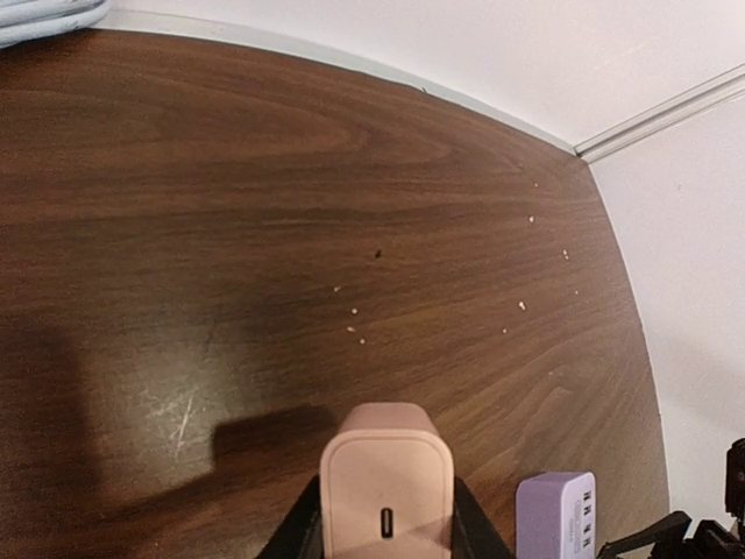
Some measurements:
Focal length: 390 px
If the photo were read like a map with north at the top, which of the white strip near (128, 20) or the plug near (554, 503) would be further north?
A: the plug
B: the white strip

B: the white strip

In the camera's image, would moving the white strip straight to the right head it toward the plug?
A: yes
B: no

A: yes

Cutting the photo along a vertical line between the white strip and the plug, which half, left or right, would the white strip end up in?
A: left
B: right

A: left

